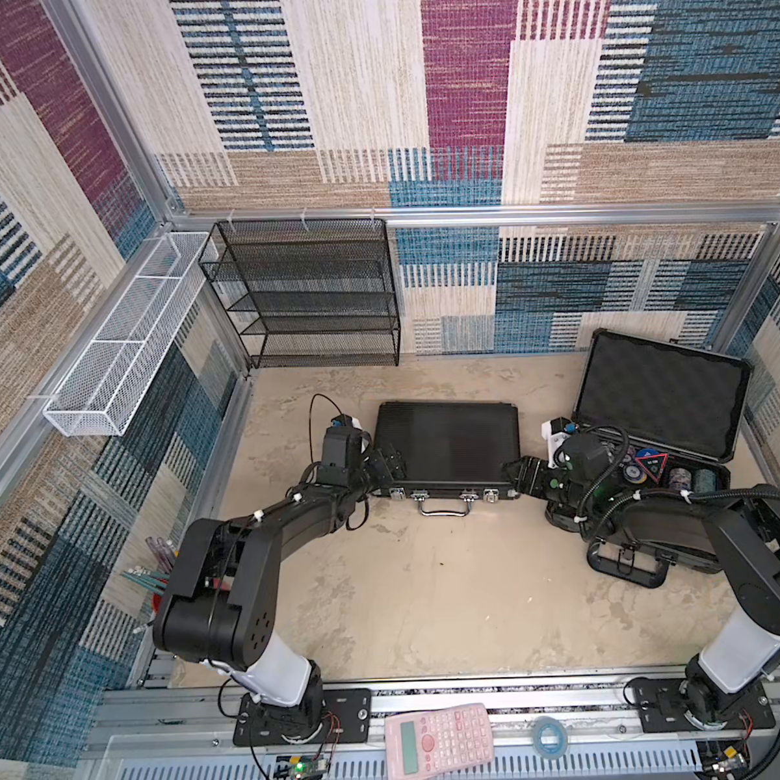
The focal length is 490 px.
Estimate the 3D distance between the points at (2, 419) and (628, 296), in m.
1.136
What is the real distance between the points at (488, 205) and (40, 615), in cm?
96.0
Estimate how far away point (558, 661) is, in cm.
80.1
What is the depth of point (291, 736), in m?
0.683
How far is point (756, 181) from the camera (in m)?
0.929
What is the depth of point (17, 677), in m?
0.626
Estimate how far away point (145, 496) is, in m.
0.887
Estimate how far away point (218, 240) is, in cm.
94.8
